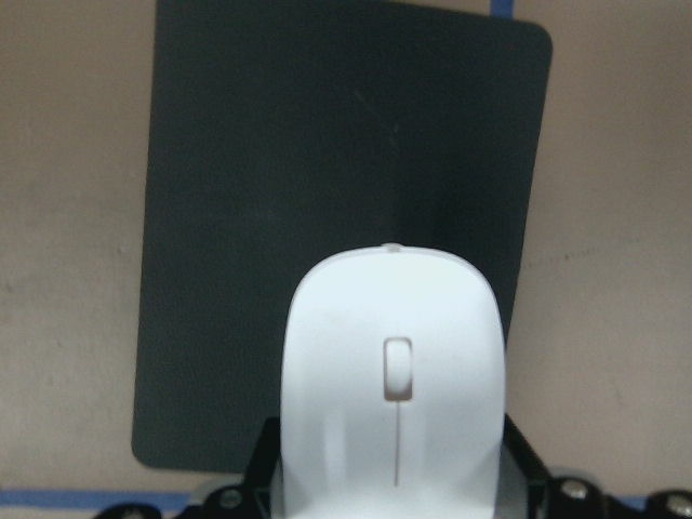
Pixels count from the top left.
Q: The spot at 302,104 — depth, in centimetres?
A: 20.8 cm.
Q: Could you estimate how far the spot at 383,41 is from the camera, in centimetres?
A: 20.7 cm.
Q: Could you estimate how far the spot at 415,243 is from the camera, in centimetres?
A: 22.0 cm.
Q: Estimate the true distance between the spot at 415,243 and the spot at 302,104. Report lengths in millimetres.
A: 77 mm.
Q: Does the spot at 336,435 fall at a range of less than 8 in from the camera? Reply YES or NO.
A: YES.
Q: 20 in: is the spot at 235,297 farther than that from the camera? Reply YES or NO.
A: NO.
